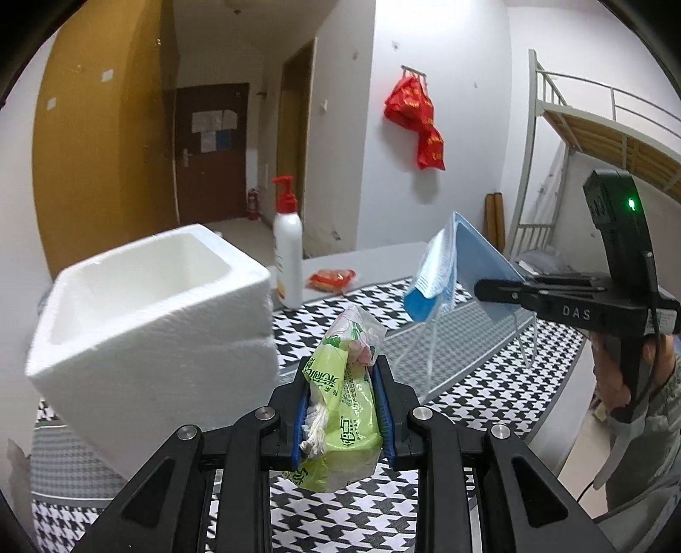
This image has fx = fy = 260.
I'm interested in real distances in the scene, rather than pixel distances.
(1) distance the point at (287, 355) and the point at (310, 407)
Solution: 24.5 cm
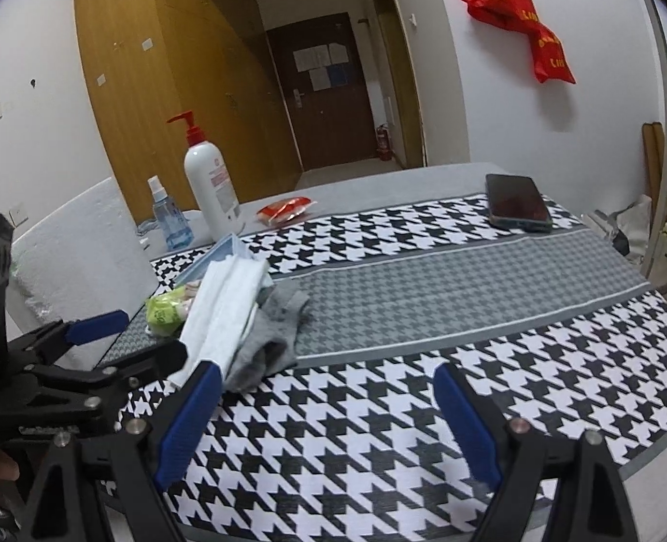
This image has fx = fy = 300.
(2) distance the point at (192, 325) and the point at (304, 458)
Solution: 14.0 cm
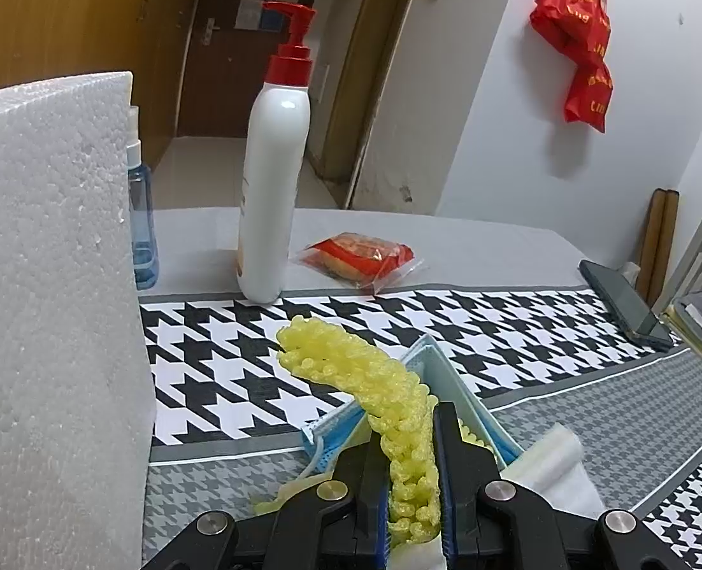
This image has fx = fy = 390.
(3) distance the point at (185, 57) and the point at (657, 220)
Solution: 383.0 cm
